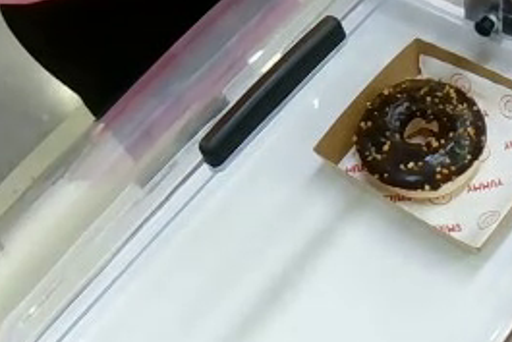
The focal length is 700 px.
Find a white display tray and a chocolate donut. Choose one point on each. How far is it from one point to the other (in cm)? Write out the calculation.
White display tray: at (300, 335), depth ≈ 46.0 cm
Chocolate donut: at (420, 136), depth ≈ 49.3 cm
Difference across the image ≈ 15.9 cm
Depth difference = 49.3 - 46.0 = 3.3 cm
Straight-line distance = √(difference across the image² + depth difference²) = √(15.9² + 3.3²) = 16.2 cm
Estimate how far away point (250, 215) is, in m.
0.51
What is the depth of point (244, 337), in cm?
46.6
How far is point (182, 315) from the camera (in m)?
0.48
